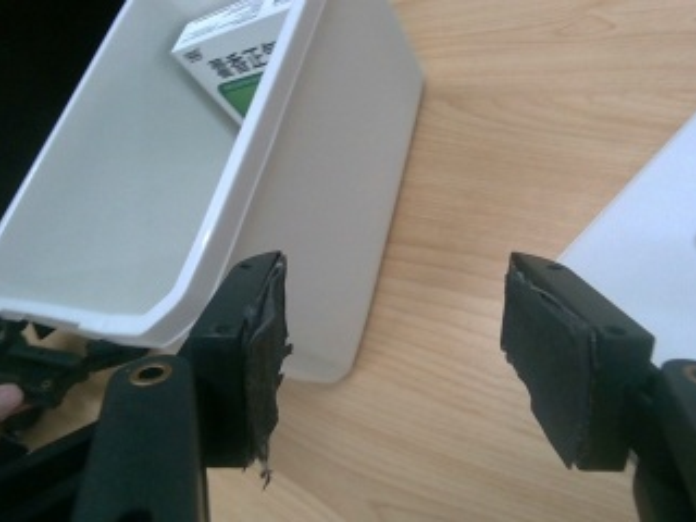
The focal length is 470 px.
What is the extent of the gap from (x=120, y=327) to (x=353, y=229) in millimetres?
122

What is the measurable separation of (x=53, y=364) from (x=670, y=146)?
364 mm

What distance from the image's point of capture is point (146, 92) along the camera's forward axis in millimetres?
324

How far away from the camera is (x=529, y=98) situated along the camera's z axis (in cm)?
27.2

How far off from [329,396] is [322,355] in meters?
0.04

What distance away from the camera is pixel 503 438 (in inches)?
8.08

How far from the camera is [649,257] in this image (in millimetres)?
179

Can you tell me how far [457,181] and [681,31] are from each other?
0.14 meters

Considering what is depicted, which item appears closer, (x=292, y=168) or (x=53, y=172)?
(x=292, y=168)

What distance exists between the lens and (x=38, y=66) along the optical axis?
966 mm

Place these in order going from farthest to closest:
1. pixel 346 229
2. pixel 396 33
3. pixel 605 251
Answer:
pixel 396 33 > pixel 346 229 > pixel 605 251

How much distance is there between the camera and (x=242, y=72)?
0.33 m

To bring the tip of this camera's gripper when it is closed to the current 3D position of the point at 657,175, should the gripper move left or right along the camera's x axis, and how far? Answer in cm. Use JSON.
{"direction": "right", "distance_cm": 11.7}

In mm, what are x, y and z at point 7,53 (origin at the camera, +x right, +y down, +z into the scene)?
(-670, -409, 932)

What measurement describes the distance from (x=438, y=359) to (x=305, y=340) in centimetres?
6.9

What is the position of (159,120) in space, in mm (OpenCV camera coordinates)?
(-131, -98, 331)

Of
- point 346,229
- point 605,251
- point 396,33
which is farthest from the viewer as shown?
point 396,33

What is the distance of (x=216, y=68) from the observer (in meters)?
0.33

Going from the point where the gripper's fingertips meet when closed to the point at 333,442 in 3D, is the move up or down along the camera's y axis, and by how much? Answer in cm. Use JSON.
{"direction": "down", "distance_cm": 8.8}

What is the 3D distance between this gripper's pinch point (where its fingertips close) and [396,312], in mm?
149

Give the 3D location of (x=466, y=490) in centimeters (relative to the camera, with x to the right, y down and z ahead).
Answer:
(5.2, 10.0, 20.4)

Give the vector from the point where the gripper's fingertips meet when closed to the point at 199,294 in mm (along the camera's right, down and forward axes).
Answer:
(-59, 5, 44)

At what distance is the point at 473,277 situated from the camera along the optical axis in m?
0.24

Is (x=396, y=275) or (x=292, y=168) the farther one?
(x=396, y=275)

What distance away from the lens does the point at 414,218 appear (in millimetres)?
279

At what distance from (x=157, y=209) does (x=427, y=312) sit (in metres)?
0.20

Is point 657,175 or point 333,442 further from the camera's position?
point 333,442
